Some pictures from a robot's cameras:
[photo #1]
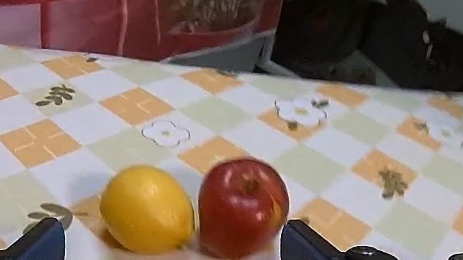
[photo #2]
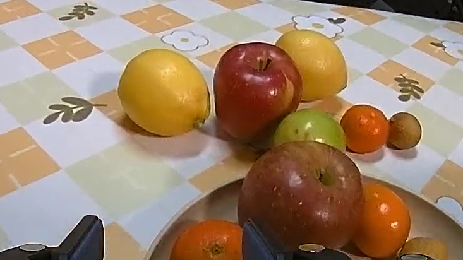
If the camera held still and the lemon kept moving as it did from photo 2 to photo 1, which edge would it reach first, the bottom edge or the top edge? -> the bottom edge
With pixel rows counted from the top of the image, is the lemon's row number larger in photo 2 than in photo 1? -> no
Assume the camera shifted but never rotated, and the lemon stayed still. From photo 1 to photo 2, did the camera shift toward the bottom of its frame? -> yes
